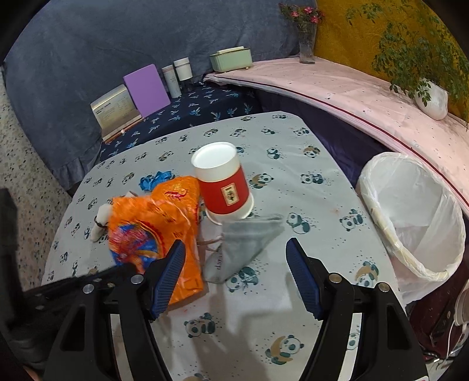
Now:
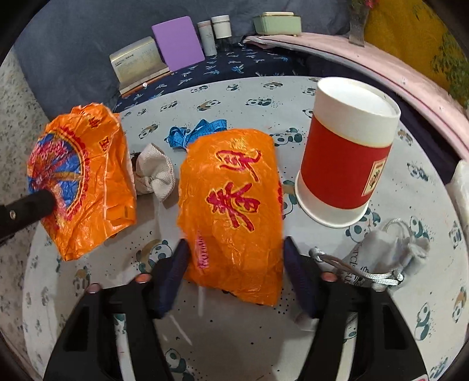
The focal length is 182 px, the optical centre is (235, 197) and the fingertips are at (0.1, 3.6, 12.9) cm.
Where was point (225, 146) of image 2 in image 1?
[169, 189]
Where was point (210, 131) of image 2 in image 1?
[162, 179]
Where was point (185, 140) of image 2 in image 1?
[149, 185]
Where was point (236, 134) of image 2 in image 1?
[176, 181]
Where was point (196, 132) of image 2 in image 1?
[155, 180]
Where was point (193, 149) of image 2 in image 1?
[153, 192]
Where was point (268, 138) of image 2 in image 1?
[194, 180]
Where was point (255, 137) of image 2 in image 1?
[186, 181]
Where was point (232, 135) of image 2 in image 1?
[173, 182]
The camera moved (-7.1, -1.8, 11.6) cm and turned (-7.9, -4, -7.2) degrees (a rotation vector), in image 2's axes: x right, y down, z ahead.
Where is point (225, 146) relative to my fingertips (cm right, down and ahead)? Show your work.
Same point in image 1: (169, 189)
Lens distortion: too large to triangulate
Depth by eye ≈ 13.5 cm
Right of the camera = (x - centre x) * depth / focal length = (225 - 235) * 13.5 / 182 = -0.7 cm
Down from the camera = (y - centre y) * depth / focal length = (146 - 197) * 13.5 / 182 = -3.8 cm
From the fingertips = (right, down, depth) - fingertips = (-0.7, -3.8, 13.5) - (0.1, 3.6, 12.9) = (-0.8, -7.4, 0.6) cm
If I closed now, would that point be between the fingertips? no
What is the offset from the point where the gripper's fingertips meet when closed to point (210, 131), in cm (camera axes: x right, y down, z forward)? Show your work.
Same point in image 1: (162, 179)
Lens distortion: too large to triangulate
Depth by eye ≈ 17.2 cm
Right of the camera ≈ -2.5 cm
Down from the camera ≈ -6.6 cm
From the fingertips = (right, down, depth) - fingertips = (-2.5, -6.6, 17.2) - (0.1, 3.6, 12.9) = (-2.6, -10.2, 4.3) cm
If I closed now, would that point be between the fingertips? no
